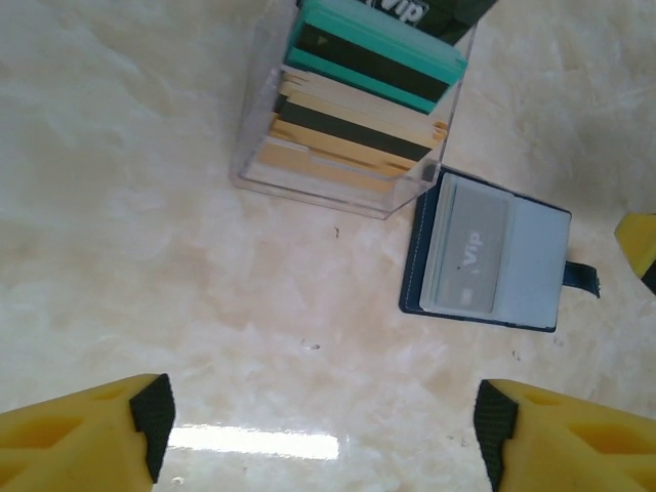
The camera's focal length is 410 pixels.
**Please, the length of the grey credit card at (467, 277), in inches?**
3.6 inches

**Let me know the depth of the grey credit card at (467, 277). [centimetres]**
28.8 centimetres

